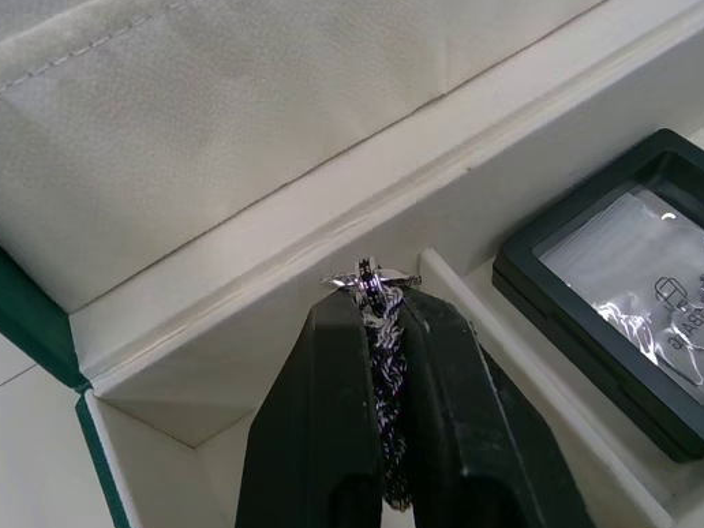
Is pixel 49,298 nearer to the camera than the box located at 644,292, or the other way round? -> pixel 49,298
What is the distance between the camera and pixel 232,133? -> 109 millimeters
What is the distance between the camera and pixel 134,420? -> 122 millimeters
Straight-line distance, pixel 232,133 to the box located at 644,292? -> 125 millimeters
